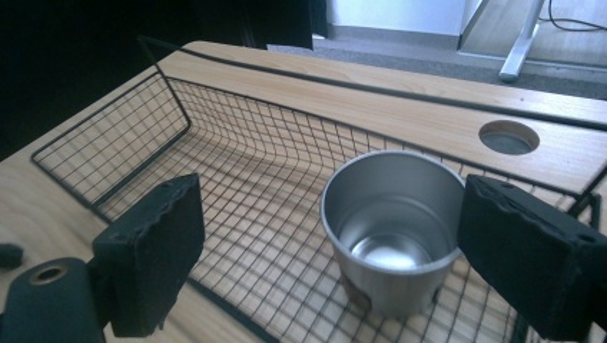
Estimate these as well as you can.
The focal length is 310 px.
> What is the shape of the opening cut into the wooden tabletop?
Round
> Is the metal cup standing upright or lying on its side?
Standing upright
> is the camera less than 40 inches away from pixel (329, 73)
yes
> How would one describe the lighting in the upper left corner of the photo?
Very dark
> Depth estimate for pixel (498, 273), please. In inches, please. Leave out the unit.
3.0
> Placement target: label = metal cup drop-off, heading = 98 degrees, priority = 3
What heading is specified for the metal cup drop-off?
The specified heading is 98 degrees.
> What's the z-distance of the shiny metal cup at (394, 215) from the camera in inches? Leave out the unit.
8.8
